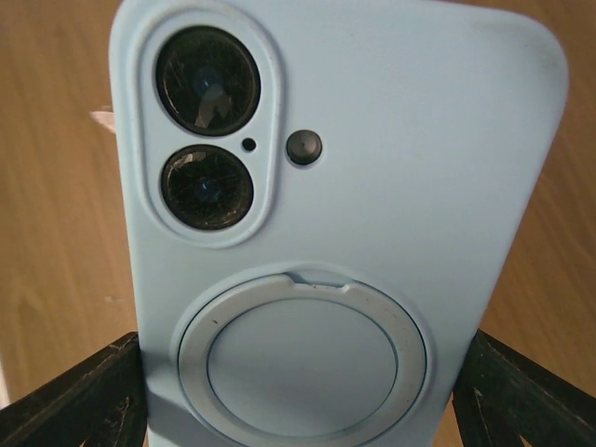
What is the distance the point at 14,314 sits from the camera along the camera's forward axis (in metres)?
0.277

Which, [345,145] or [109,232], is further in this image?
[109,232]

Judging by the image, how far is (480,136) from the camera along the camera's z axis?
0.061m

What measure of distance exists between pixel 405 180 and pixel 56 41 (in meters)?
0.350

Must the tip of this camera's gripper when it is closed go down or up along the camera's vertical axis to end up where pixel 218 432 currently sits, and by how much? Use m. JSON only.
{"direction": "down", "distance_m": 0.017}

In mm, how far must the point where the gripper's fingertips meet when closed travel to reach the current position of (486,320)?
159

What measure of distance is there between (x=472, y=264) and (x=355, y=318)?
0.025 meters

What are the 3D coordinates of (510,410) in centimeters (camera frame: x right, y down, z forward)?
(4.3, 3.8, 7.4)

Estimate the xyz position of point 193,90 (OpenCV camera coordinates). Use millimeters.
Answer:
(-17, -21, 58)

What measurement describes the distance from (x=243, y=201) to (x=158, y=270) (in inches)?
0.90

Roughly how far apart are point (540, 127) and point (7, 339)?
35.7 cm

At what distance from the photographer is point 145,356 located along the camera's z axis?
81 mm

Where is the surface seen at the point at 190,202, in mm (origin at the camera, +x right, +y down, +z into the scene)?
(-19, -4, 65)

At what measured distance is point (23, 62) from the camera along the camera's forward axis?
0.301 meters

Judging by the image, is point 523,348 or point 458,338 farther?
point 523,348

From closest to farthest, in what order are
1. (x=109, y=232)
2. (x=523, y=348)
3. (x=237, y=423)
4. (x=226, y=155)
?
(x=226, y=155) → (x=237, y=423) → (x=523, y=348) → (x=109, y=232)

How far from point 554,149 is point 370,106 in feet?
0.681

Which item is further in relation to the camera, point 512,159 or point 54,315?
point 54,315

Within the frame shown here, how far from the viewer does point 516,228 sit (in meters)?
0.069

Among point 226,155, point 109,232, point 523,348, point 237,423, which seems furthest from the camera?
point 109,232

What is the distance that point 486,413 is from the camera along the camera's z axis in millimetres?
81

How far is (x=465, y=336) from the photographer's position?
0.078 metres

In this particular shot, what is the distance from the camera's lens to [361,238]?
0.224 ft

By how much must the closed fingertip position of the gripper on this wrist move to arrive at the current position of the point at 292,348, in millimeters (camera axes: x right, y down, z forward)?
(-2, -6, -17)

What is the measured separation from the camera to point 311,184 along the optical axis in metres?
0.064

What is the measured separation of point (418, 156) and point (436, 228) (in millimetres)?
14

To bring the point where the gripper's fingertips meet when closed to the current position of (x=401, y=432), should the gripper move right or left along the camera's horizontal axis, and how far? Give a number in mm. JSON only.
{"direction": "right", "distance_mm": 25}
